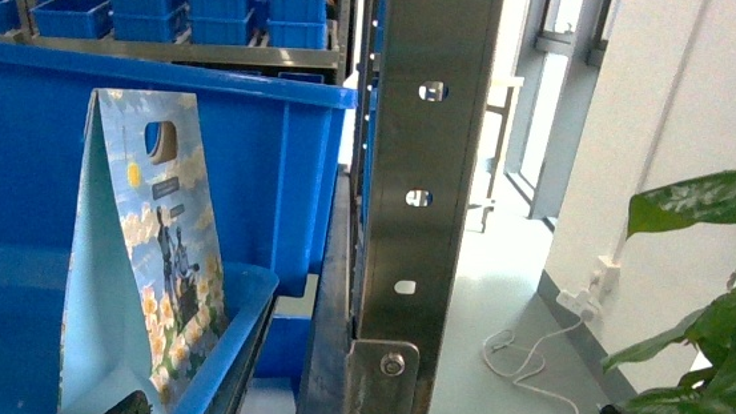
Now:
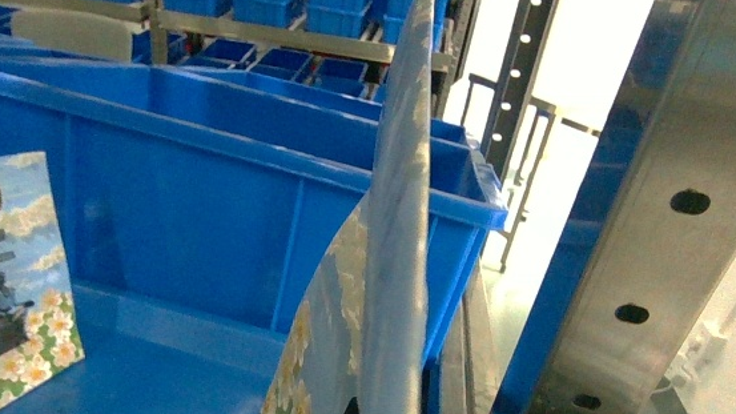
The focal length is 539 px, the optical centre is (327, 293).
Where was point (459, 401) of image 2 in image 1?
[342, 284]
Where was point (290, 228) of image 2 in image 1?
hidden
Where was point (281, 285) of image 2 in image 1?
hidden
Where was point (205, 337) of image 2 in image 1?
hidden
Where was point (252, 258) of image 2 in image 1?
hidden
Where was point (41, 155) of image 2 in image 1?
out of view
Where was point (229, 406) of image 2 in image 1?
hidden
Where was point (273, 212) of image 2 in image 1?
hidden
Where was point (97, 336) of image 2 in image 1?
out of view
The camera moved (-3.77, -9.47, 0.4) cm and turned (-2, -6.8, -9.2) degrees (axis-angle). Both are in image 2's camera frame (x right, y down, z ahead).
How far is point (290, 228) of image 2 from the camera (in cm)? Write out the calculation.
Match in image 1: hidden, so can't triangulate
Depth ≈ 40.4 cm
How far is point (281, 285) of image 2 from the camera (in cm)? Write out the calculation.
Match in image 1: hidden, so can't triangulate
Depth ≈ 42.5 cm
